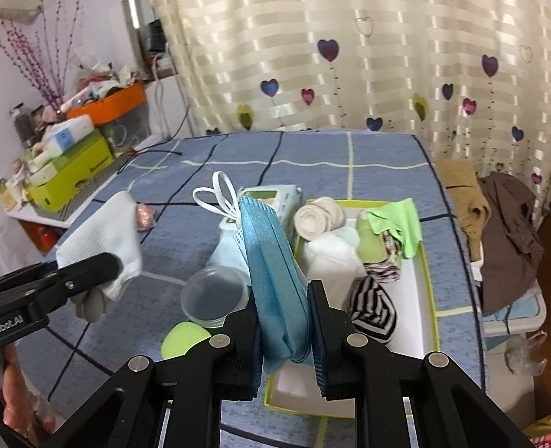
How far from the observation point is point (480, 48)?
0.43 meters

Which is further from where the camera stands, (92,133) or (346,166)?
(92,133)

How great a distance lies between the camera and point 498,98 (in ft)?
1.64

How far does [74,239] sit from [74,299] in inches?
1.60

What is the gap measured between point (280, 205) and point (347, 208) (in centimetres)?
10.7

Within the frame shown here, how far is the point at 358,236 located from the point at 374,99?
1.509ft

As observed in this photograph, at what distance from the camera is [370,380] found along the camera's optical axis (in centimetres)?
5.6

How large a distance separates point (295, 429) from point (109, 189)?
25.55 inches

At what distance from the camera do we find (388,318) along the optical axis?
240mm

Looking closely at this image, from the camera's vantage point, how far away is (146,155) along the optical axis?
70.3 cm

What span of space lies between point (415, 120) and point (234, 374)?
2.491 ft

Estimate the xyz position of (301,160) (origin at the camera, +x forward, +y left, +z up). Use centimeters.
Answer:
(54.0, -5.4, 13.1)

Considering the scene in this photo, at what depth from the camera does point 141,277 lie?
1.177 feet

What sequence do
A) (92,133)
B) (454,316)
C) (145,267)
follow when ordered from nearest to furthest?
1. (454,316)
2. (145,267)
3. (92,133)

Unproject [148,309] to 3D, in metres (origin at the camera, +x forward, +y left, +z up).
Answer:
(0.314, 0.169, -0.114)

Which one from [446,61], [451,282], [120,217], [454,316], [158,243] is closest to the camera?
[120,217]

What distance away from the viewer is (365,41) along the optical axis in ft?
1.62

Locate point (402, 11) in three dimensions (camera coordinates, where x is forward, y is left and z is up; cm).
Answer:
(42.7, -29.5, 50.3)

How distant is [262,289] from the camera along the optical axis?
0.10m

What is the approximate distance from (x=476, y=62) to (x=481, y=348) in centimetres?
70.0

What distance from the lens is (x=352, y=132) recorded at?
0.61 metres

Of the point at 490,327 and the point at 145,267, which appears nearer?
the point at 145,267

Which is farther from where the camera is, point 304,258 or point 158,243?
point 158,243
